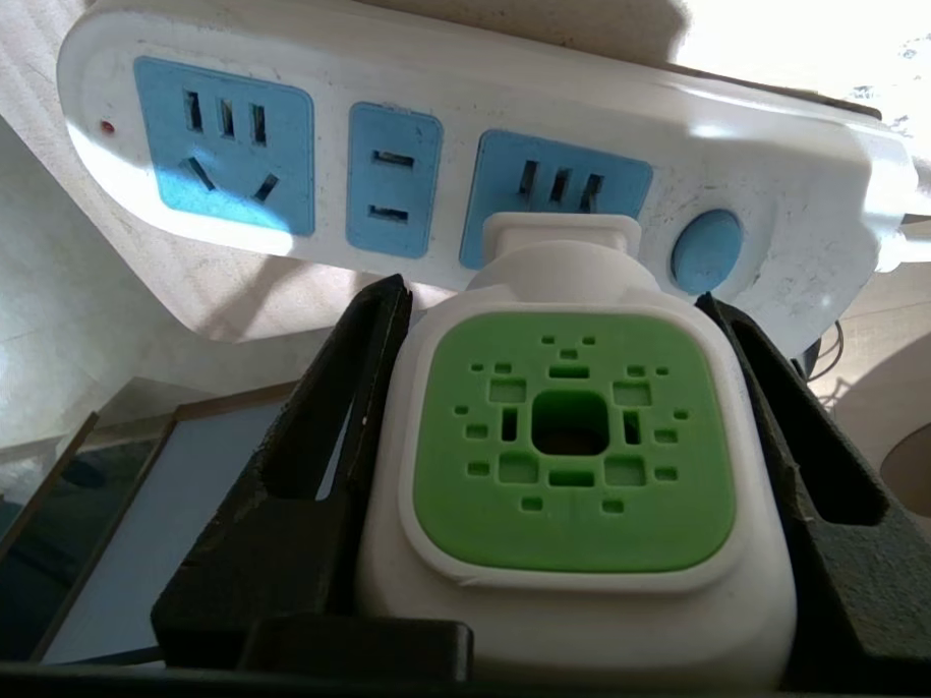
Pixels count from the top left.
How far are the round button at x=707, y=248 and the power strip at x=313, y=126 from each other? Around 3.5 inches, point to point.
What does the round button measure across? Around 0.8 inches across.
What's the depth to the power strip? Looks like 5.4 inches.
